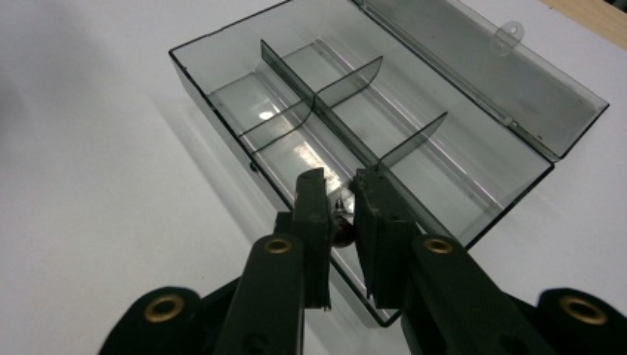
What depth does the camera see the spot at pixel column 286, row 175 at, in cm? About 20.0 centimeters.
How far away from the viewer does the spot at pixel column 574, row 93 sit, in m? Looks like 0.246 meters.
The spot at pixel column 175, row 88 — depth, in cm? Close to 22.9 centimeters.
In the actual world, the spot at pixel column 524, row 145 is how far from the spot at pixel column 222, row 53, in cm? They're about 18.7 centimeters apart.
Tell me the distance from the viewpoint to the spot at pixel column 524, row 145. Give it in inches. Its depth is about 6.8 inches.
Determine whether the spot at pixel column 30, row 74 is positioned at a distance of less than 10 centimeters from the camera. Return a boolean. false
